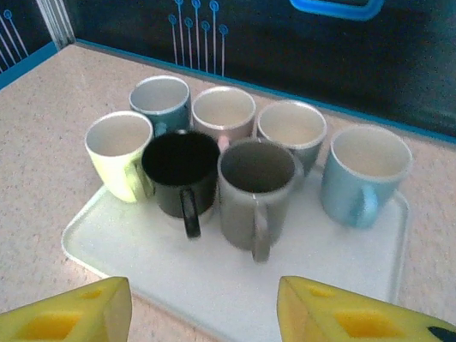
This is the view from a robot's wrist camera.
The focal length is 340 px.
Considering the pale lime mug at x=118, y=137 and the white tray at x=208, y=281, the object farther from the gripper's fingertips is the pale lime mug.
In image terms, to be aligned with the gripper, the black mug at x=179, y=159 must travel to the right.
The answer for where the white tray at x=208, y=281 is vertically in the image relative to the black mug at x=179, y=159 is down.
